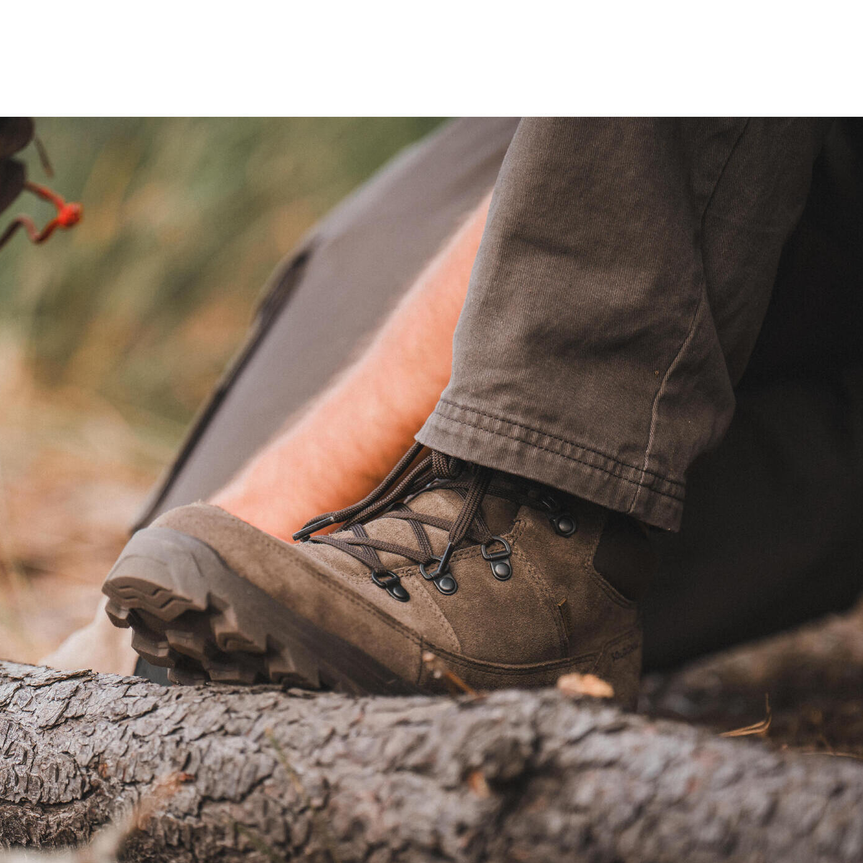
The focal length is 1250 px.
Euclidean the surface at (446, 431)–the brown suede hiking boot near (396, 590): 8 centimeters.
the red cord loop depth estimate: 82 centimeters.
the brown suede hiking boot depth (from camera): 59 centimeters.
lens-to-surface at (765, 561) distance: 88 centimeters.
the surface at (446, 431)/the surface at (849, 563) farther from lens: The surface at (849, 563).
Distance (the surface at (765, 561), the red cord loop near (57, 222)): 54 centimeters.
